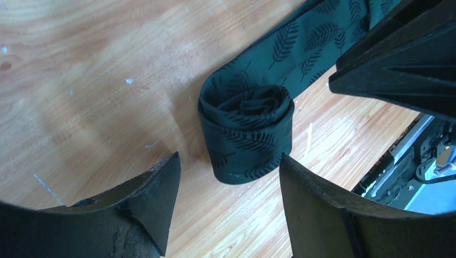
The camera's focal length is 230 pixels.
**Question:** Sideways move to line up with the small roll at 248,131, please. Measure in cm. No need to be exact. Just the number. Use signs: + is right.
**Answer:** 1

